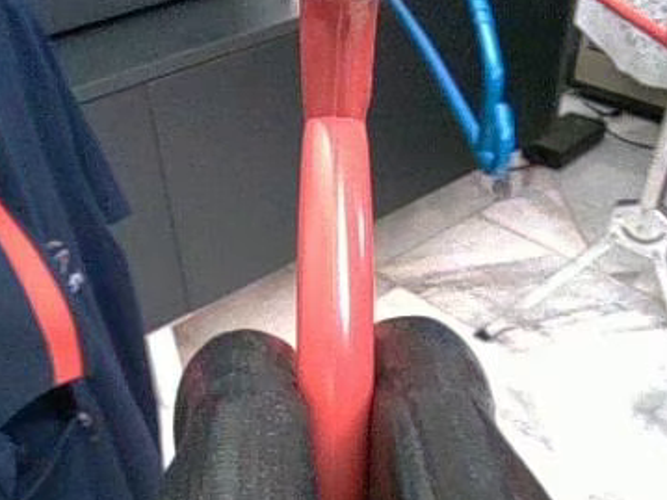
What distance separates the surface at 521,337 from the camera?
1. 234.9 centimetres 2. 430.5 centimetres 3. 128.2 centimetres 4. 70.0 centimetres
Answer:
3
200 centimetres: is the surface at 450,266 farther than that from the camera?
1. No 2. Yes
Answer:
1
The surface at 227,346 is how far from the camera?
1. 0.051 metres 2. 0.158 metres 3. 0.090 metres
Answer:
3
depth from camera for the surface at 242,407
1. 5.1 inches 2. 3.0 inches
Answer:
2
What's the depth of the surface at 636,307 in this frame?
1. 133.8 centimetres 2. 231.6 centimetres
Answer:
1
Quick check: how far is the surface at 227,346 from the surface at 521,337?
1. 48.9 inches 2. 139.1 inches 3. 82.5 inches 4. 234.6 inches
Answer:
1
